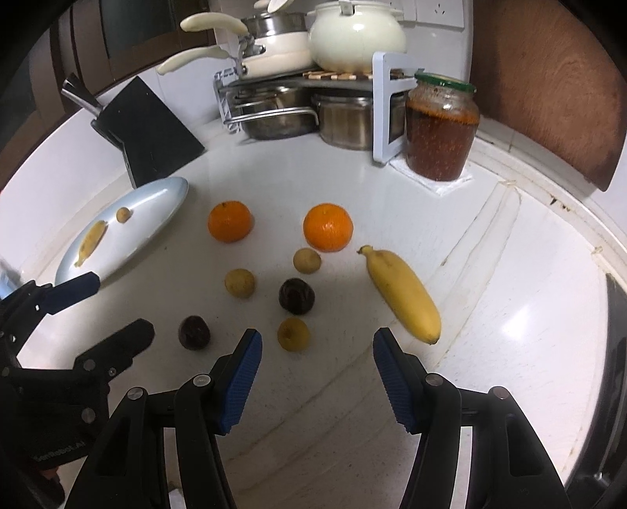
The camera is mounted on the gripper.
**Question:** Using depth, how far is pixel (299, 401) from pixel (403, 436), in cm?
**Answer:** About 8 centimeters.

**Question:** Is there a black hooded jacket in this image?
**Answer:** no

